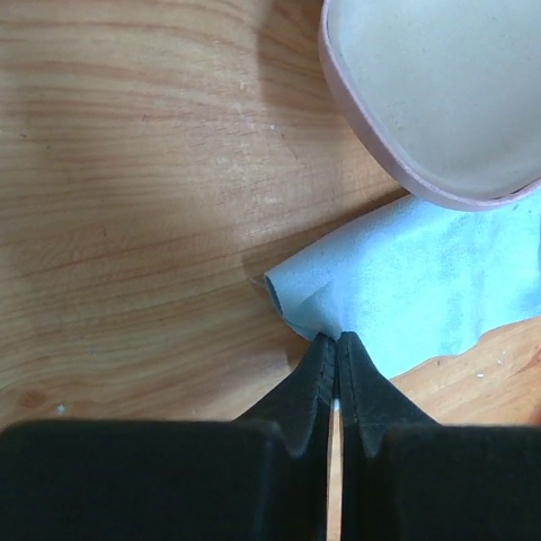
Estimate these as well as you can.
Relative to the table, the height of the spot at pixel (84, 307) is 0.00 m.
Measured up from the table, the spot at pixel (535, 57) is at 0.02 m.
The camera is 0.11 m above the table.
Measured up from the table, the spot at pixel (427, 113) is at 0.02 m.
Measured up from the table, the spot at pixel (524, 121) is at 0.03 m.
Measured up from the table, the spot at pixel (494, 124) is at 0.03 m.
